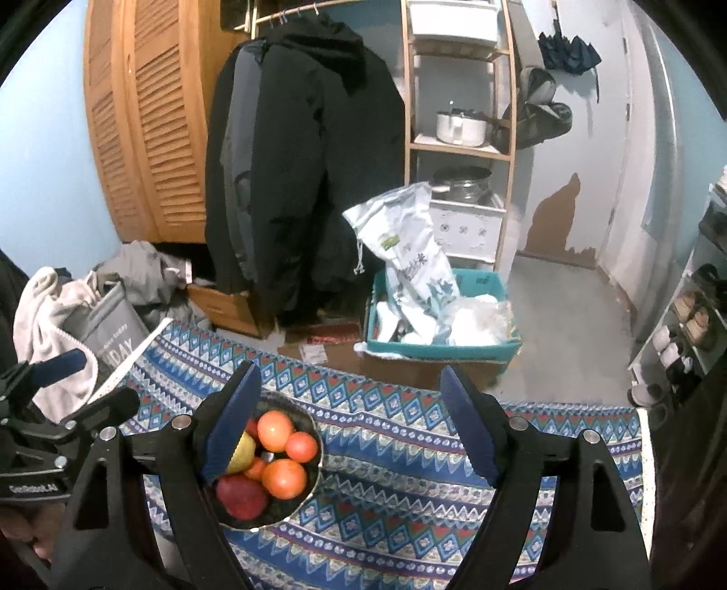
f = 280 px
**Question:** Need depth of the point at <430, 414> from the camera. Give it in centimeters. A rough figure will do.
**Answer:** 41 centimetres.

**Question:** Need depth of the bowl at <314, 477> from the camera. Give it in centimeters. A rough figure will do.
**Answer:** 32 centimetres.

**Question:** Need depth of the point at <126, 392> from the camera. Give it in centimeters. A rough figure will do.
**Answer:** 11 centimetres.

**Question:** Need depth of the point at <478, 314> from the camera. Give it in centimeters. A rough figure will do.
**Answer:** 59 centimetres.

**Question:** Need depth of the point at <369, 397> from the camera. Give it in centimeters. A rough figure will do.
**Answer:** 44 centimetres.

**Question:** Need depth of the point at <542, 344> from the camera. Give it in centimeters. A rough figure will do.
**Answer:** 96 centimetres.

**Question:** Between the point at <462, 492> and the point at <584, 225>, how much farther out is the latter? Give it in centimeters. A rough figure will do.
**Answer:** 93 centimetres.

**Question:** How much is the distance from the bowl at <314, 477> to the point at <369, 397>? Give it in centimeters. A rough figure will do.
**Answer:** 16 centimetres.

